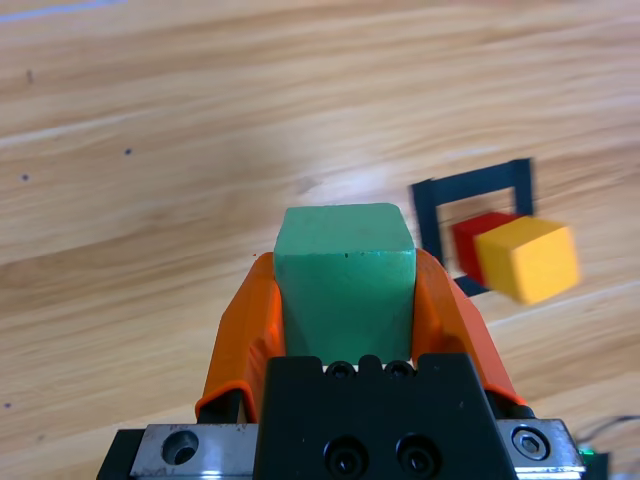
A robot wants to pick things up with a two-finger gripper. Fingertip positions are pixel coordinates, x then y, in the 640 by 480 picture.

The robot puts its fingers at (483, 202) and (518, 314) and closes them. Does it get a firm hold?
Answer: Yes

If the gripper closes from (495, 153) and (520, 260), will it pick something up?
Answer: No

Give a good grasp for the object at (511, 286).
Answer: [[456, 272], [572, 236]]

